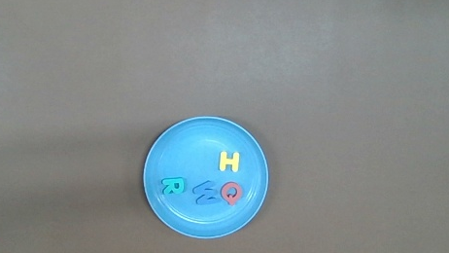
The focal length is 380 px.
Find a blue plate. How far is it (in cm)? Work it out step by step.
Pixel: (205, 167)
Opposite edges: (144, 177), (267, 177)
Size in pixels = 267 - 144 = 123 px
Actual size ≈ 19.6 cm
Distance from the camera = focal length · actual size / size in pixels = 380 · 19.6 / 123 = 60.6 cm
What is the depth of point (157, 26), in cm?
59.3
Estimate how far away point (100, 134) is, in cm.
61.3
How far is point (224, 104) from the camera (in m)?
0.606
